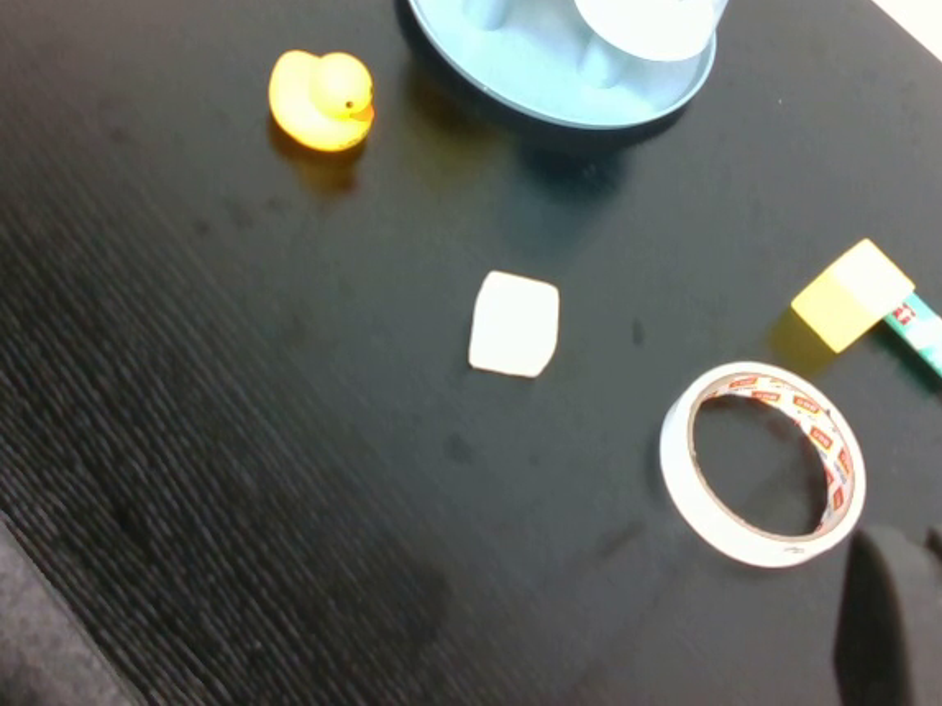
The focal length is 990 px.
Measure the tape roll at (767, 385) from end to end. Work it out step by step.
True size ≈ 9.1 cm
Edge pixels: (687, 391), (837, 540)
Size in the image = sqrt((837 - 687)^2 + (540 - 391)^2) = 211 px
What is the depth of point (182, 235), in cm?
45.2
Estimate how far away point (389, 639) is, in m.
0.39
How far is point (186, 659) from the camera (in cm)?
36.5
